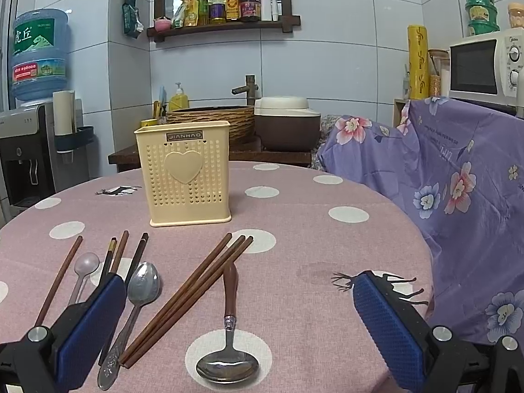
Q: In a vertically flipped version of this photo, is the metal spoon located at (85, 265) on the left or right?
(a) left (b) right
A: (a)
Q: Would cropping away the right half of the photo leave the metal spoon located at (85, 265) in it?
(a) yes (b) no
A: (a)
